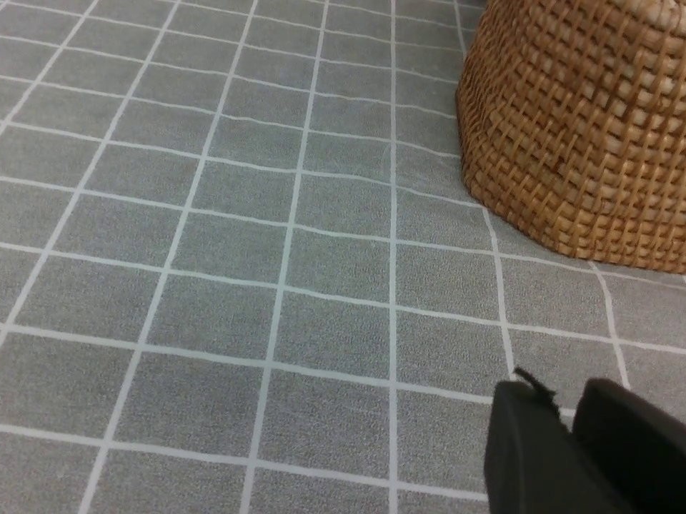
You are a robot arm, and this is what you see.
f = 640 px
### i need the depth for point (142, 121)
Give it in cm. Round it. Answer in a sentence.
Along the camera's viewing axis, point (142, 121) is 31 cm out.

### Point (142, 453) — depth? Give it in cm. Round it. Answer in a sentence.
Point (142, 453) is at a depth of 20 cm.

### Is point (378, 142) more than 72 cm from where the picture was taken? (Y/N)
N

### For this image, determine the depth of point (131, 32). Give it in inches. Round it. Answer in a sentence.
Measured from the camera, point (131, 32) is 15 in away.

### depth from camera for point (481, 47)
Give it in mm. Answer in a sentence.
Along the camera's viewing axis, point (481, 47) is 343 mm out.

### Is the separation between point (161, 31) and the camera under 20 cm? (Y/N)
N

